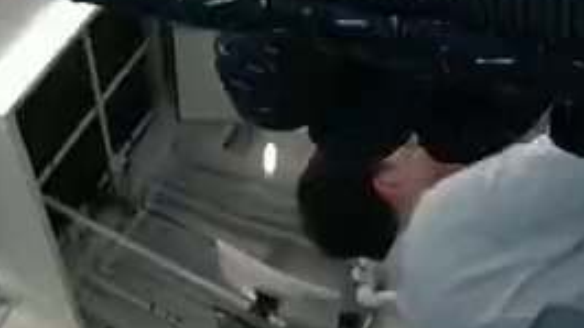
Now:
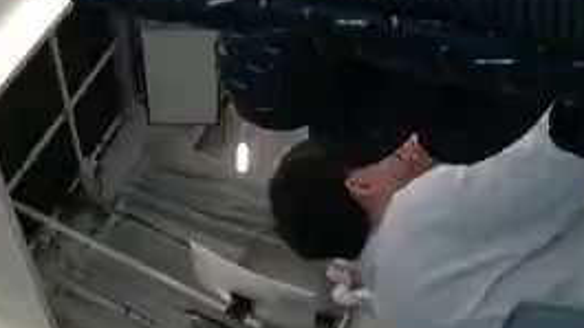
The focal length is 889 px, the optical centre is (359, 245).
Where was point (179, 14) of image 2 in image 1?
on the gripper
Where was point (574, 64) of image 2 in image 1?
on the gripper
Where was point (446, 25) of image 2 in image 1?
on the gripper
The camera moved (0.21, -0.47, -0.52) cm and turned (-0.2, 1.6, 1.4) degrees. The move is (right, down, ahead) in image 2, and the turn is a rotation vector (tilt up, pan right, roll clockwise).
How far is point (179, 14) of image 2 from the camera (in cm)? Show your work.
In image 1: it moves with the camera, so can't triangulate
Depth ≈ 9.1 cm
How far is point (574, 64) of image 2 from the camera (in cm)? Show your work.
In image 1: it moves with the camera, so can't triangulate
Depth ≈ 7.8 cm
